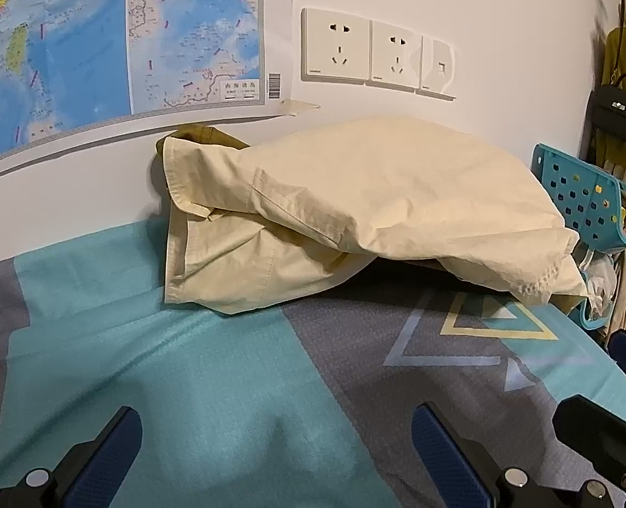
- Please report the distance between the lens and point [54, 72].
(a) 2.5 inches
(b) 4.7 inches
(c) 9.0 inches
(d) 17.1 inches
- c
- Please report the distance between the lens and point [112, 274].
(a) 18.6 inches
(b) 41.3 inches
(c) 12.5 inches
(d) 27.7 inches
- c
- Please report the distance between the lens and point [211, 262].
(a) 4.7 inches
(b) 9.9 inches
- b
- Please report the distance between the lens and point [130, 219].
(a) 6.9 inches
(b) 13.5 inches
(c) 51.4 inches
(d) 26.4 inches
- b
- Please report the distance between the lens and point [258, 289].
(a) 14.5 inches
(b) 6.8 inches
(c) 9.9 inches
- c
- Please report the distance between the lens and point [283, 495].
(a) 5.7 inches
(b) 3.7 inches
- a
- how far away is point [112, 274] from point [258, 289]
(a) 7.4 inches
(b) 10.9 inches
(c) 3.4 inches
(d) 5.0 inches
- a
